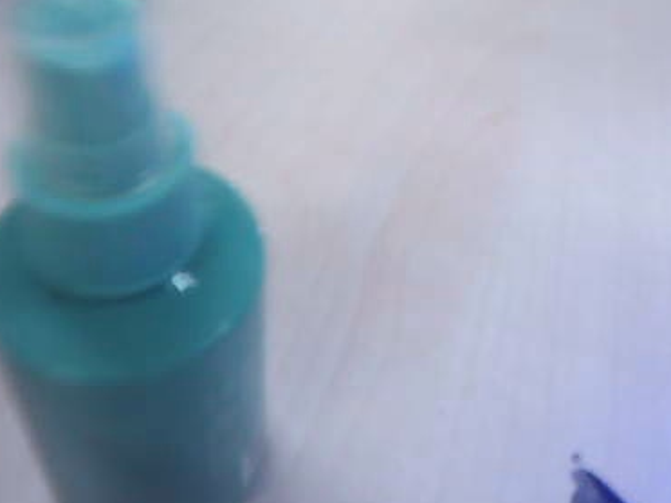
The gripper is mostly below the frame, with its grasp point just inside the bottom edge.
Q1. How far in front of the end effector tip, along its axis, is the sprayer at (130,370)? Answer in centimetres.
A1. 2

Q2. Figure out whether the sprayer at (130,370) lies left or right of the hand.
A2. left

